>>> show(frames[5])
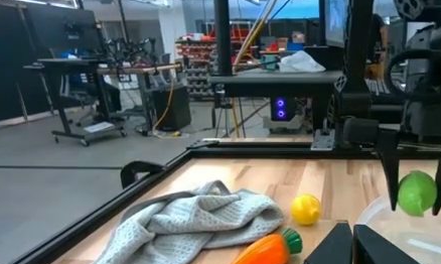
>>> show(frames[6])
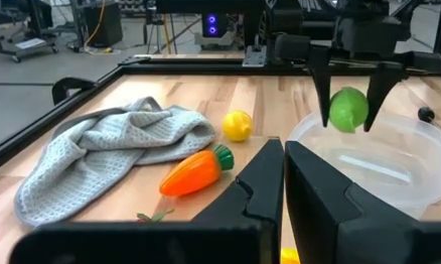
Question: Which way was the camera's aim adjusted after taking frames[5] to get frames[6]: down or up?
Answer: down

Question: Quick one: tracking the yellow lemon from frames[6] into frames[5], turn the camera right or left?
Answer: right

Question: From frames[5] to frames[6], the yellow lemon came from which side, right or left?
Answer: right

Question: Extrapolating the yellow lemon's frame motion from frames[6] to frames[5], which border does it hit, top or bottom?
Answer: bottom

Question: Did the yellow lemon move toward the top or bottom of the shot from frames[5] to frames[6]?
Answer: top

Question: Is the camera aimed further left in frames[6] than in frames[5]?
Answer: no

